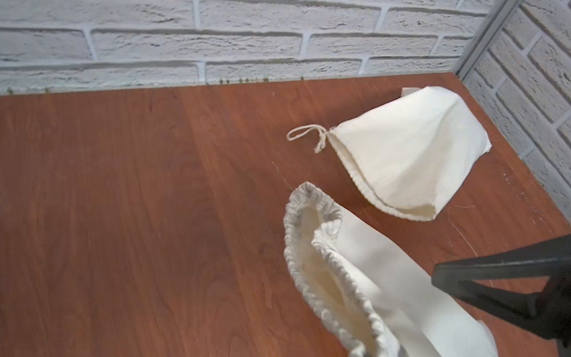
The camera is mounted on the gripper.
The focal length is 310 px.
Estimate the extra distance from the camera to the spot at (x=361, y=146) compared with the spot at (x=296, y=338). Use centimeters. Depth difference is 6.7 cm.
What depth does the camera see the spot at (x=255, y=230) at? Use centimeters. Approximately 38.8 cm.
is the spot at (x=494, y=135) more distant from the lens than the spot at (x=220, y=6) Yep.
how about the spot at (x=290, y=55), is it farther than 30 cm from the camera Yep.
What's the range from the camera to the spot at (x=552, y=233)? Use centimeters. The depth is 45.6 cm.
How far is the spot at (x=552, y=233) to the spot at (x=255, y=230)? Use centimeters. It comes to 50.0 cm.
